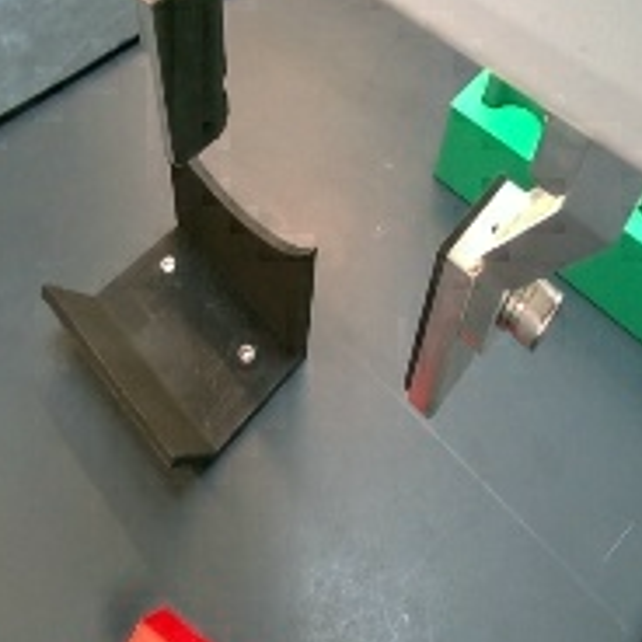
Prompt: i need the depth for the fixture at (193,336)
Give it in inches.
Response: 13.2 inches.

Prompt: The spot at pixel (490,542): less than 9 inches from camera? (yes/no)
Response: No.

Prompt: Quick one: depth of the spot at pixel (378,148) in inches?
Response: 17.6 inches.

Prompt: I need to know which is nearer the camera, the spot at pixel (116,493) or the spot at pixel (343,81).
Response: The spot at pixel (116,493).

